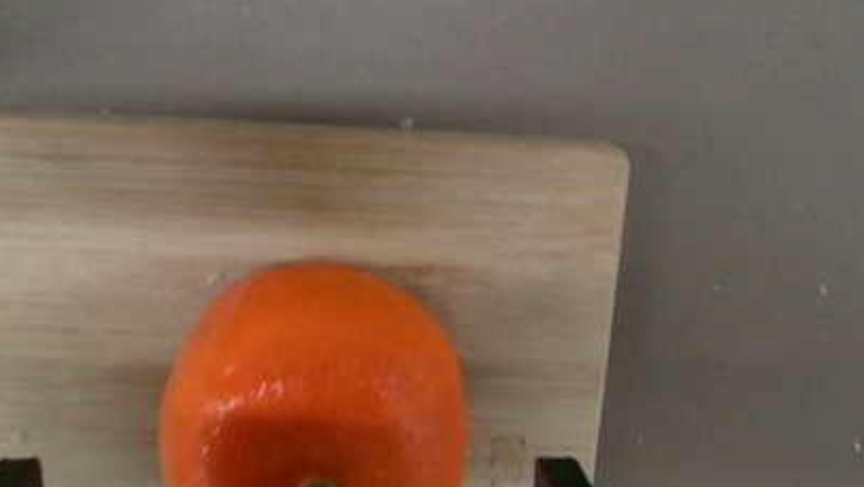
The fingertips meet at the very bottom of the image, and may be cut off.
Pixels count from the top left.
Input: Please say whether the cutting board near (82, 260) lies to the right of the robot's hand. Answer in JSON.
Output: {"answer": false}
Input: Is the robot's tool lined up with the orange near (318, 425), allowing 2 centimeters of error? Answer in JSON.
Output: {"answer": true}
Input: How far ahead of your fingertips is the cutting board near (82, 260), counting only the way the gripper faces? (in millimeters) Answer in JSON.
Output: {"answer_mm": 61}
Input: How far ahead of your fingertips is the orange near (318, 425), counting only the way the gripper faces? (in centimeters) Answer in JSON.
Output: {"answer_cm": 1.0}
